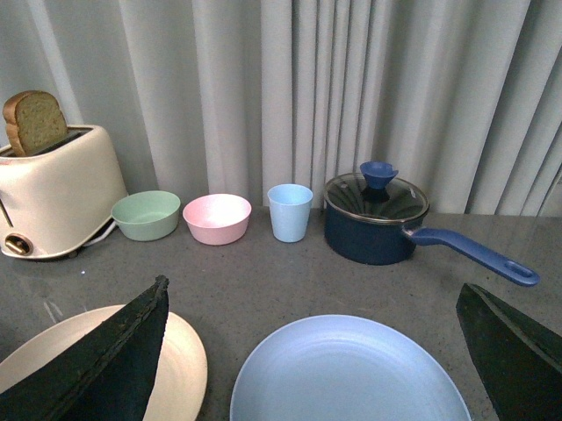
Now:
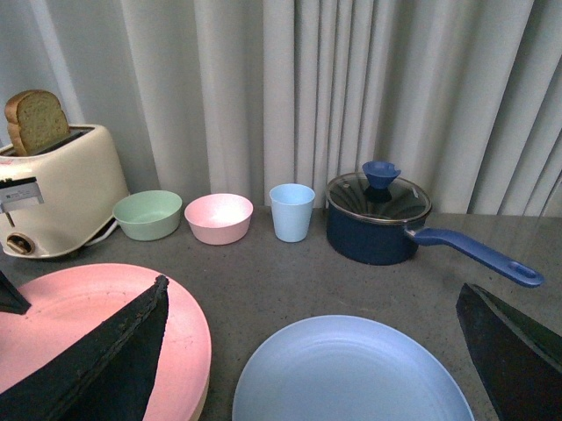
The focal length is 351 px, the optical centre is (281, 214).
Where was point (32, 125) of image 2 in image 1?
[31, 126]
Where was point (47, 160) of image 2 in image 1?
[46, 160]
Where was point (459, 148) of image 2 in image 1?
[457, 148]
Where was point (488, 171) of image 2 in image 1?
[486, 171]
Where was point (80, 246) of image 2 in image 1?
[78, 247]
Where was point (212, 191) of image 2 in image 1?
[210, 192]
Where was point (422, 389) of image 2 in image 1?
[419, 388]
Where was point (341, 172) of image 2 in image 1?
[339, 172]
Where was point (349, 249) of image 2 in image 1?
[346, 249]
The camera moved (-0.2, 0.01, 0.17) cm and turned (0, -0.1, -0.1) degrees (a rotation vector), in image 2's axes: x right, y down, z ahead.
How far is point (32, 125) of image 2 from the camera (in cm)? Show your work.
Match in image 1: (31, 126)
Lens distortion: small
Corrected for the turn = (31, 126) rotated by (0, 0.1, 0.1) degrees = (32, 126)
Parallax in y = 126 - 125 = 1 px, too small to triangulate
Depth ≈ 53.6 cm
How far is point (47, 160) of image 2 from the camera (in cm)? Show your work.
Match in image 1: (46, 160)
Lens distortion: small
Corrected for the turn = (46, 160) rotated by (0, 0.1, 0.1) degrees = (47, 160)
Parallax in x = 47 - 47 = 0 px, too small to triangulate
Depth ≈ 49.3 cm
